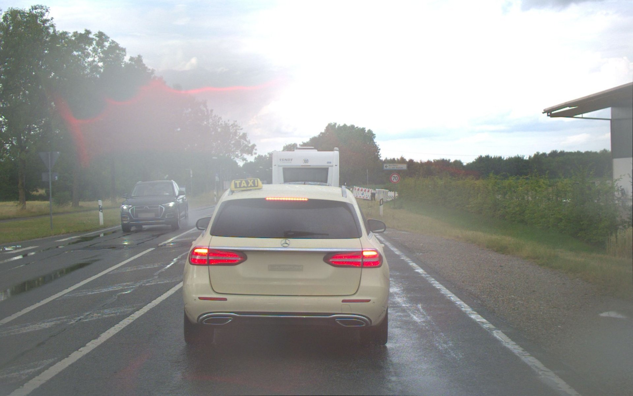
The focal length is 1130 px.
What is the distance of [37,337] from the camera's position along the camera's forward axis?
10.9m

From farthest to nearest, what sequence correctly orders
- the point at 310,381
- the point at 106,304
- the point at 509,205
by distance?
1. the point at 509,205
2. the point at 106,304
3. the point at 310,381

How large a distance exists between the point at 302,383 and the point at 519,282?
31.9 ft

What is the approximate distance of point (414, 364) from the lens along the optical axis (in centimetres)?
915

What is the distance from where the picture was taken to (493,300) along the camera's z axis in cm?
1536

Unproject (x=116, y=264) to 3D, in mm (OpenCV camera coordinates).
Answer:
(-3659, 1296, 20846)

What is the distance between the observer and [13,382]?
8.54m

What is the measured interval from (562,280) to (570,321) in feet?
20.1

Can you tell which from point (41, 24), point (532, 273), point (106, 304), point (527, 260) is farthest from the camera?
point (41, 24)

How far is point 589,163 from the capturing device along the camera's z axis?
31.5 m

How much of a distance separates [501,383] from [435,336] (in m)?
2.43

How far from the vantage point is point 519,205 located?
4264 centimetres

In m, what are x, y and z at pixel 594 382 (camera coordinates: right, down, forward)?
(2.22, 1.49, 8.96)

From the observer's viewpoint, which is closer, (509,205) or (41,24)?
(509,205)

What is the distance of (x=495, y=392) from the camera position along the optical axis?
27.0ft

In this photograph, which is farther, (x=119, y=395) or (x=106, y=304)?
(x=106, y=304)

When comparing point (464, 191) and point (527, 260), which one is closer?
point (527, 260)

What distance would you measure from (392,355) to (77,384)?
111 inches

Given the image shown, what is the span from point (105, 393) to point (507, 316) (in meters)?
6.48

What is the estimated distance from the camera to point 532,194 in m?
40.9

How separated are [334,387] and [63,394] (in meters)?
2.07

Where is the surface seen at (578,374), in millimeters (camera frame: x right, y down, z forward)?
(2160, 1464, 9235)

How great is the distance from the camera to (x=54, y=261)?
22.1m
